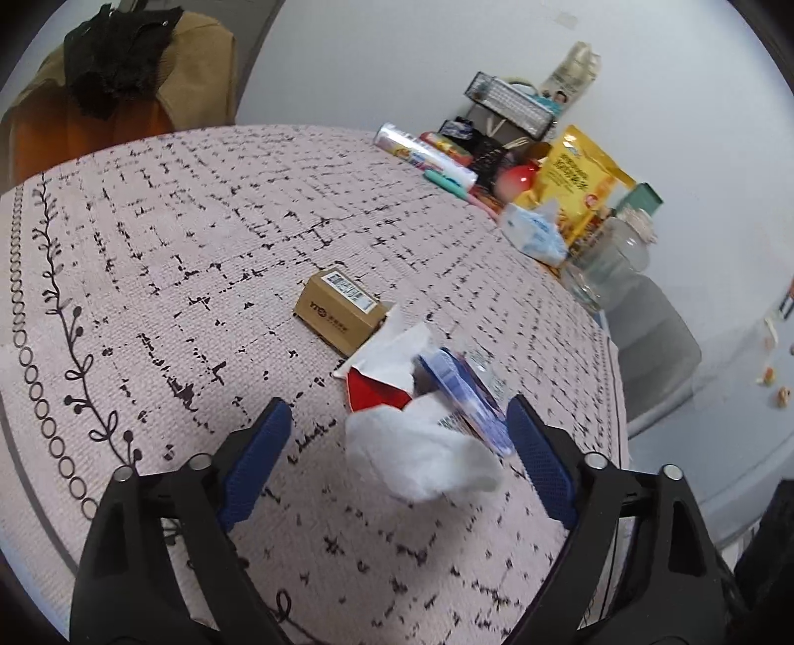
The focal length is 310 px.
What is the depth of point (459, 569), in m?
0.121
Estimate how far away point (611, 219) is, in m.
0.445
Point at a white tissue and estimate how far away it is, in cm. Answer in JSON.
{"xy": [420, 460], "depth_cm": 11.8}
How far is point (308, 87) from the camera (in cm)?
104.6
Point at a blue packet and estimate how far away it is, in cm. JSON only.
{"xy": [450, 375], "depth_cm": 15.3}
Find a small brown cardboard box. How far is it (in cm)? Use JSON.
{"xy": [335, 305], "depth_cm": 16.4}
